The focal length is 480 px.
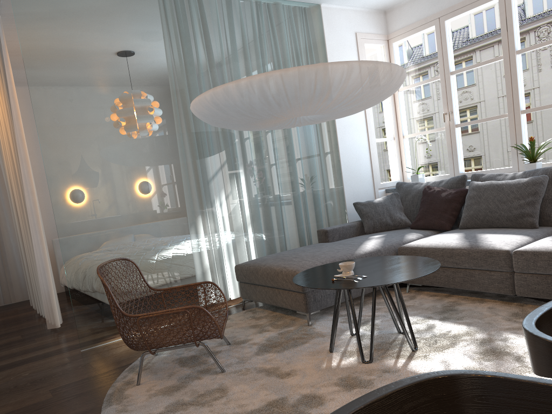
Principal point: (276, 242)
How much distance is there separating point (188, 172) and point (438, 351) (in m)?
2.52

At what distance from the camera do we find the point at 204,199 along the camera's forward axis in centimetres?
419

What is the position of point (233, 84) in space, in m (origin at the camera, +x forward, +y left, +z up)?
(2.68, 0.24, 0.89)

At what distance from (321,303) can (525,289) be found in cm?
134

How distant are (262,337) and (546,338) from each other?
2.52m

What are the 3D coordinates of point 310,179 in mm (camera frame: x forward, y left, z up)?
(4840, -348, 640)

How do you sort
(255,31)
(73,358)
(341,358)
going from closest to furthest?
(341,358) → (73,358) → (255,31)

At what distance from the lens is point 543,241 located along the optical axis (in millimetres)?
3102

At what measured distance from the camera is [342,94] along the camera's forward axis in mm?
2783

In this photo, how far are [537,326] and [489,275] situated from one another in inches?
94.1

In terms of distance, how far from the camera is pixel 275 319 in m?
3.71

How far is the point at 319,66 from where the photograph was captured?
2568mm

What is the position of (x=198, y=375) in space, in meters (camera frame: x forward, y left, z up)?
(2.78, 0.45, -0.77)

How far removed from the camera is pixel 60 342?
3974 mm

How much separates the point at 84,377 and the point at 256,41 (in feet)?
10.7

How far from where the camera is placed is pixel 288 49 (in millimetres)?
4660

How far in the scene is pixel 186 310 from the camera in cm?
260

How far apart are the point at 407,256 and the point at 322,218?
1990mm

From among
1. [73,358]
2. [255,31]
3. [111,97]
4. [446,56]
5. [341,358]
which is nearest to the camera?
[341,358]

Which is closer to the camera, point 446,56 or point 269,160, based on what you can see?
point 269,160

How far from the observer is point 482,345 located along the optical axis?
103 inches

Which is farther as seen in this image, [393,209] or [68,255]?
[393,209]

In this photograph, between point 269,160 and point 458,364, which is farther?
point 269,160
